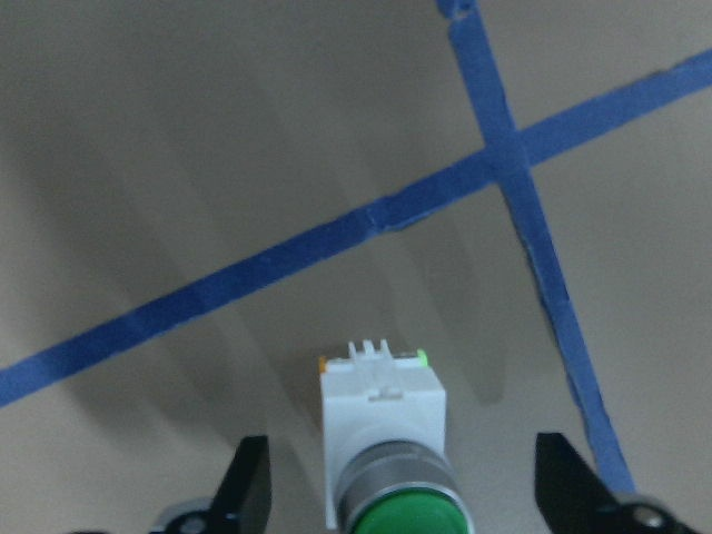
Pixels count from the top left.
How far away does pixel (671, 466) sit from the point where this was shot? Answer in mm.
184
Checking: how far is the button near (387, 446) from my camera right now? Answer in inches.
4.4
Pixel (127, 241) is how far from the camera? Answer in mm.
138
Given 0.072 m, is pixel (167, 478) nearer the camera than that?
Nope
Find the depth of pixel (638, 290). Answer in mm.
164
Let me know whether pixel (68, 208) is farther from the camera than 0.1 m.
Yep
